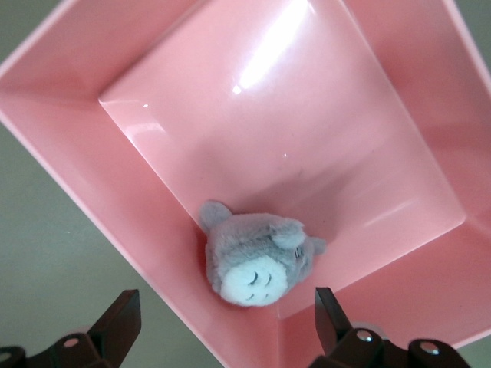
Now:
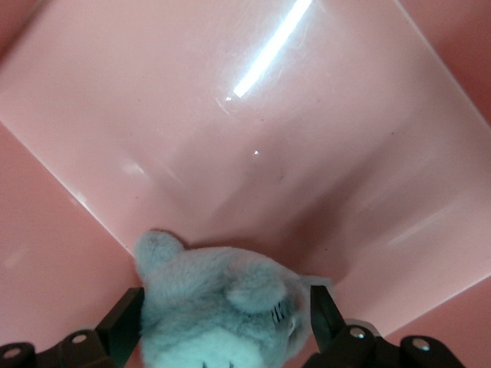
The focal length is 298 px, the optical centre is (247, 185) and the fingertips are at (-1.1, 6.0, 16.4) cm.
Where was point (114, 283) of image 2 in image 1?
[185, 232]
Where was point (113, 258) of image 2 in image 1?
[182, 218]
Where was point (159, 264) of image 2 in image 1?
[220, 221]
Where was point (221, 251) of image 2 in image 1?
[263, 214]
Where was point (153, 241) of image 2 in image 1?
[214, 207]
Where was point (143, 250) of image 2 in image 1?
[208, 212]
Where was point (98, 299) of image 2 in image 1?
[180, 241]
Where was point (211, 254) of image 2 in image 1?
[258, 216]
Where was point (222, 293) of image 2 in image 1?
[269, 237]
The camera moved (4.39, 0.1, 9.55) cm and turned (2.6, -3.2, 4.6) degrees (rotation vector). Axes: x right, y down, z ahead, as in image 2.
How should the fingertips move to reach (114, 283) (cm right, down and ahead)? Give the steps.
Match in image 1: (185, 232)
Lens distortion: small
With the camera's turn undone = (185, 232) rotated by (-2.6, 3.2, -4.6) degrees = (206, 250)
Disparity in x = 206 - 114 = 92 px
Pixels from centre = 206 - 247 = -41 px
Depth = (focal length * move right - pixels from centre * move ahead) / disparity = (298 * 4.39 - (-41) * 9.55) / 92 = (1308.22 - (-391.55)) / 92 = 1699.77 / 92 = 18.5 cm
Right of the camera = (x - centre x) * depth / focal length = (114 - 247) * 18.5 / 298 = -8.3 cm
Down from the camera = (y - centre y) * depth / focal length = (283 - 185) * 18.5 / 298 = 6.1 cm
Offset = (right, down, depth) - fingertips = (-8.3, 6.1, 18.5) - (-1.1, 6.0, 16.4) = (-7.2, 0.1, 2.1) cm
Between the fingers? no
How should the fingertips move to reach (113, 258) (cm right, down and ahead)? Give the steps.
Match in image 1: (182, 218)
Lens distortion: small
With the camera's turn undone = (182, 218) rotated by (-2.6, 3.2, -4.6) degrees = (202, 236)
Disparity in x = 202 - 113 = 89 px
Pixels from centre = 202 - 247 = -45 px
Depth = (focal length * move right - pixels from centre * move ahead) / disparity = (298 * 4.39 - (-45) * 9.55) / 89 = (1308.22 - (-429.75)) / 89 = 1737.97 / 89 = 19.5 cm
Right of the camera = (x - centre x) * depth / focal length = (113 - 247) * 19.5 / 298 = -8.8 cm
Down from the camera = (y - centre y) * depth / focal length = (258 - 185) * 19.5 / 298 = 4.8 cm
Offset = (right, down, depth) - fingertips = (-8.8, 4.8, 19.5) - (-1.1, 6.0, 16.4) = (-7.7, -1.2, 3.1) cm
Between the fingers? no
